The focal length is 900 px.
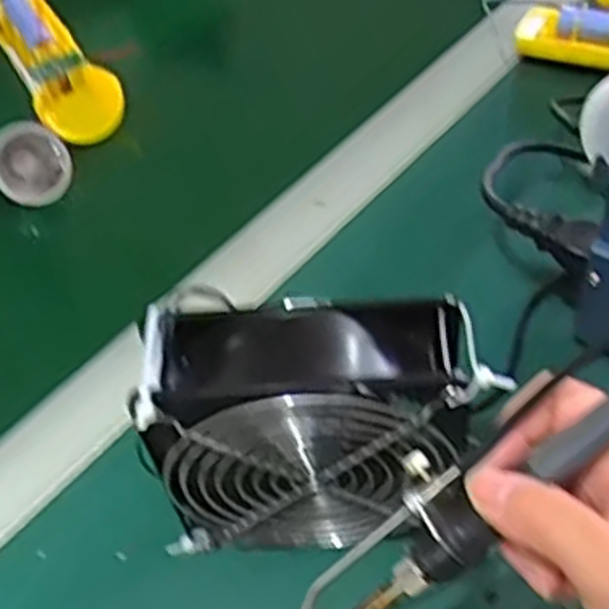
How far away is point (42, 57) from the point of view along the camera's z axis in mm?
623

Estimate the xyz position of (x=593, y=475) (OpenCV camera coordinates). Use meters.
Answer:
(0.098, 0.058, 0.292)

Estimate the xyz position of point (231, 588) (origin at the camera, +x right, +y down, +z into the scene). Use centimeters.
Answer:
(-3.2, 12.5, 39.0)

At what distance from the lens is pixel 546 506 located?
0.266 metres

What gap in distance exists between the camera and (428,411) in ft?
1.038

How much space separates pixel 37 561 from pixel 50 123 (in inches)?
11.56

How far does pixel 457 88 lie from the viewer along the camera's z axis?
1.922ft

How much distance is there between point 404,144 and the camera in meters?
0.565

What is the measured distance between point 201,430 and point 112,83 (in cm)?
33.4

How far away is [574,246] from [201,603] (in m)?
0.237

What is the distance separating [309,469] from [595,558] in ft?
0.414

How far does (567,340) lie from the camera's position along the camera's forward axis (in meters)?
0.456

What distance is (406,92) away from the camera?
1.959 ft

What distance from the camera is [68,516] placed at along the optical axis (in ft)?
1.369

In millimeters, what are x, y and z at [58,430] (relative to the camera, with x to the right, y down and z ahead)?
(-113, 59, 428)

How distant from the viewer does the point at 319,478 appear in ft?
1.155

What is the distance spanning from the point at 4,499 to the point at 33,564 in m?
0.033
